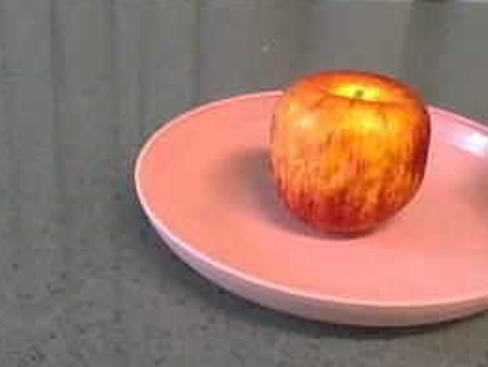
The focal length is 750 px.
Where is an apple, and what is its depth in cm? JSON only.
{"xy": [352, 132], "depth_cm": 30.0}
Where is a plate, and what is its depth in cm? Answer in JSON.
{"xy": [485, 227], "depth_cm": 34.2}
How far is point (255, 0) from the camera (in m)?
0.71
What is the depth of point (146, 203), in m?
0.31
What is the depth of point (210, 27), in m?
0.63
